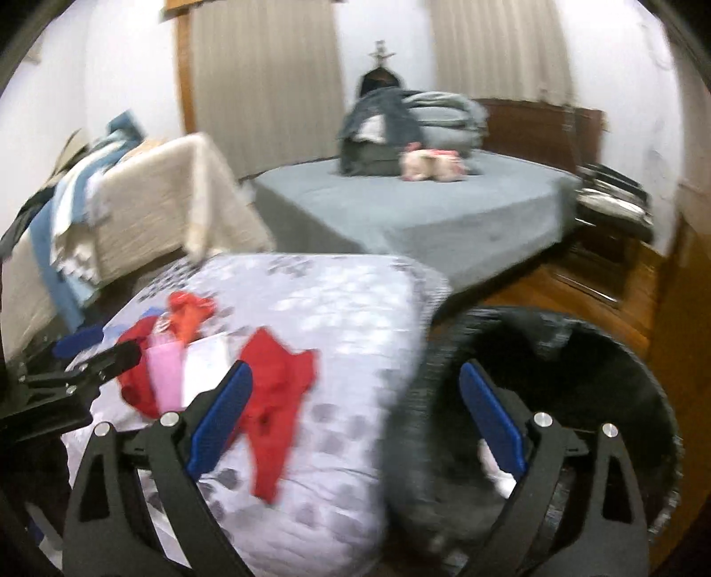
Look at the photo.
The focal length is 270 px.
the red scrap at (276, 391)/the spot at (483, 257) closer to camera	The red scrap at (276, 391)
the black-lined trash bin at (578, 355) observed depth	25.0 cm
the pink packet at (165, 373) depth value	22.7 cm
dist the pink packet at (165, 373) to the spot at (384, 64)	320.5 cm
measured depth of the spot at (523, 290)	114.7 cm
